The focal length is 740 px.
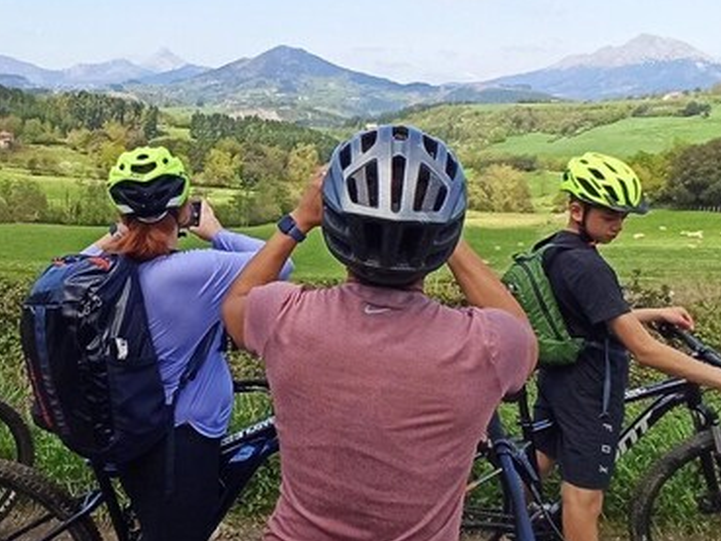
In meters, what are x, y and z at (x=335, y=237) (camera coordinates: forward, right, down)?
(1.60, -0.06, -0.07)

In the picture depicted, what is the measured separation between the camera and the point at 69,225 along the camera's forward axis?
1982 cm

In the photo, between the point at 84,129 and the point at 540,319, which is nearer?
the point at 540,319

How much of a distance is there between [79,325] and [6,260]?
1418 cm

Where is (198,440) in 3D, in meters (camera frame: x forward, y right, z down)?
(2.40, -0.53, 0.54)

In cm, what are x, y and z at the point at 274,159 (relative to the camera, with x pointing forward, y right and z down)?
(2616, -310, -397)

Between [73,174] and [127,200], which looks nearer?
[127,200]

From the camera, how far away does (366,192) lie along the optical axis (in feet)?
5.23

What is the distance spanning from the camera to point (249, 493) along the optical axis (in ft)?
14.2

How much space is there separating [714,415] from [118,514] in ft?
9.33

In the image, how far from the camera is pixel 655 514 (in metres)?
4.55

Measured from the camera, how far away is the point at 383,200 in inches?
62.1

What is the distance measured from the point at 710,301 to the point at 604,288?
30.8 feet

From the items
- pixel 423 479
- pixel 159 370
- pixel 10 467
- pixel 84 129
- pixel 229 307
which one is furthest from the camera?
pixel 84 129

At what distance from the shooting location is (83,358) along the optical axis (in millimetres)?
2178

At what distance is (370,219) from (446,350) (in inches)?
11.6

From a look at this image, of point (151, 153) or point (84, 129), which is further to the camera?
point (84, 129)

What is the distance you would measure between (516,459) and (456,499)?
776 mm

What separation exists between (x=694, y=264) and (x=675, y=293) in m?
9.06

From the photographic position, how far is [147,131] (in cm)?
3390

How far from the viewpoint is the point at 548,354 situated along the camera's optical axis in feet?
11.3

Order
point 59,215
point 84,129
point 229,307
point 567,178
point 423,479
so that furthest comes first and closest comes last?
point 84,129, point 59,215, point 567,178, point 229,307, point 423,479

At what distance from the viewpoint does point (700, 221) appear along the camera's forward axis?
1176 inches
